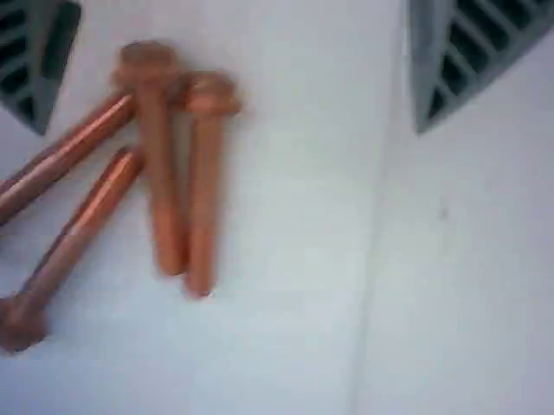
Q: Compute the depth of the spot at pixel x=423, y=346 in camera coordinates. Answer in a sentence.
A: The range from the camera to the spot at pixel x=423, y=346 is 228 mm.
